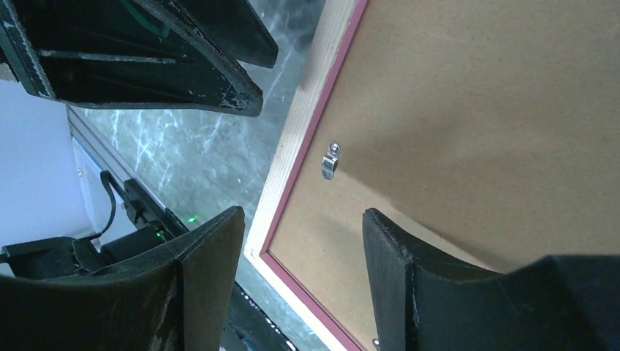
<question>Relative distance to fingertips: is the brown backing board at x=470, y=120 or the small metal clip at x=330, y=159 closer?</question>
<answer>small metal clip</answer>
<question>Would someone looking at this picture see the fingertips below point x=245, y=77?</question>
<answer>yes</answer>
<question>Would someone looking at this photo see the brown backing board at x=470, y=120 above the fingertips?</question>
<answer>yes</answer>
